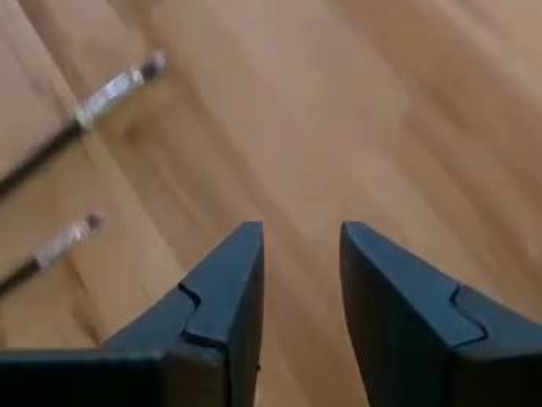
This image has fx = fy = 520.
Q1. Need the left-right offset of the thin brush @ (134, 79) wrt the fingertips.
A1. It's 75 millimeters left.

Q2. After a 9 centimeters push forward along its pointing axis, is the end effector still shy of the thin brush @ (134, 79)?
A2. yes

